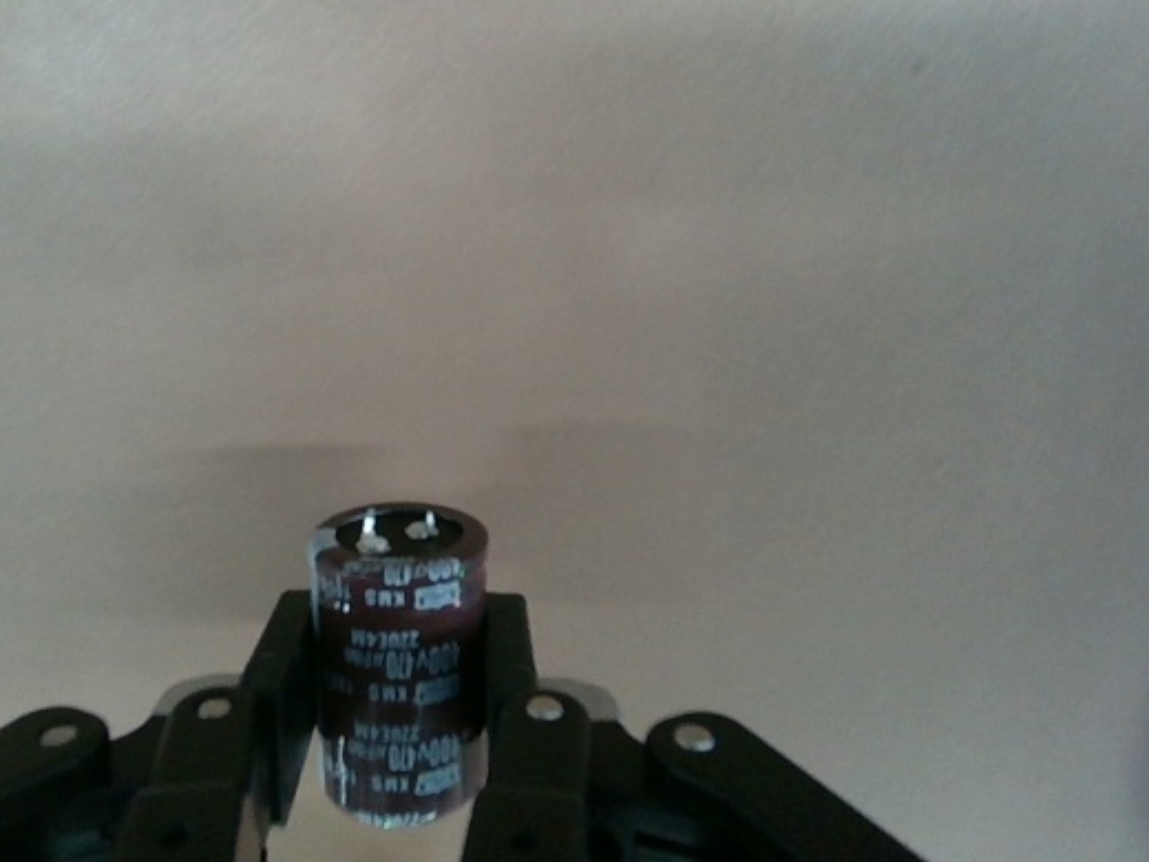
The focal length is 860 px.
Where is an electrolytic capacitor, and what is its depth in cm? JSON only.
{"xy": [396, 657], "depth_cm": 12.9}
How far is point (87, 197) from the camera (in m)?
0.19
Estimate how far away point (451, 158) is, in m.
0.18
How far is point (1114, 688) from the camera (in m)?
0.21
